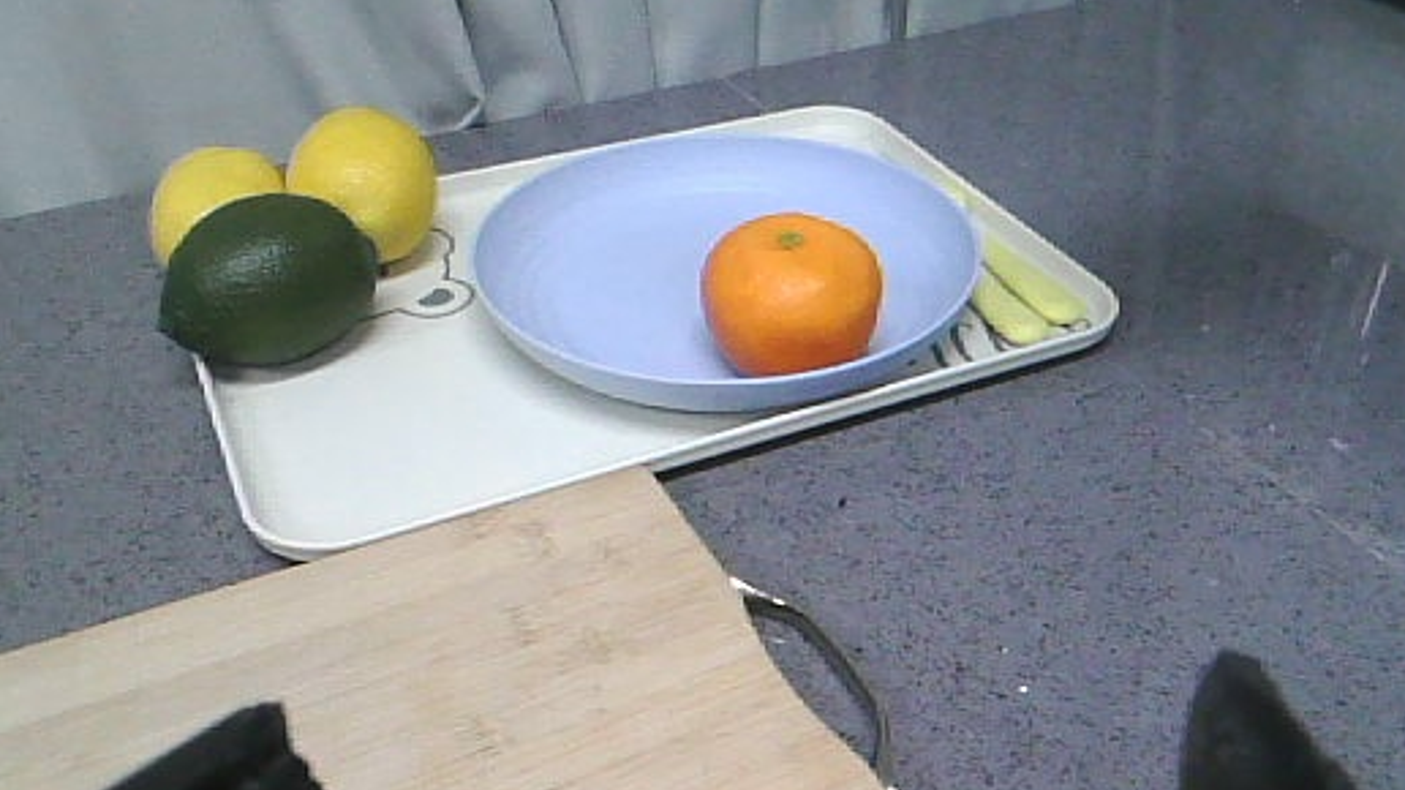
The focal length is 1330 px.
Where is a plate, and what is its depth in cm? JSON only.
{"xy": [592, 254], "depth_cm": 64.8}
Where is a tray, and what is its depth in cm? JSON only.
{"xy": [428, 418], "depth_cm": 54.4}
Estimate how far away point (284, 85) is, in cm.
71.2
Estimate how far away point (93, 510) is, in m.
0.499
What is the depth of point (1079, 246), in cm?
66.4
